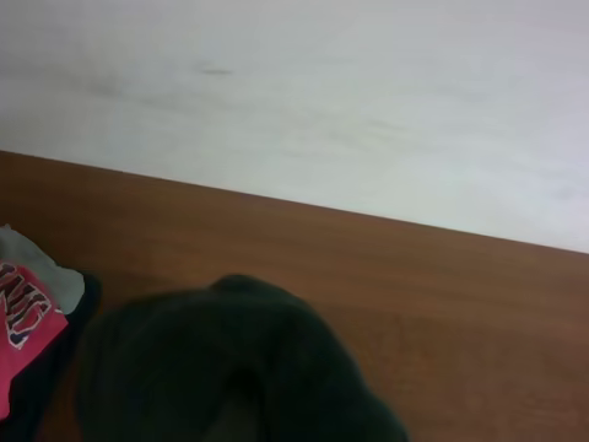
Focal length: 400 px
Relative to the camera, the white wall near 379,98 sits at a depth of 43 cm.
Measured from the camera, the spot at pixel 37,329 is 29 cm away.
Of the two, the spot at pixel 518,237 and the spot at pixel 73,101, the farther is the spot at pixel 518,237.
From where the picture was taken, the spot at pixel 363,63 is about 40 cm away.
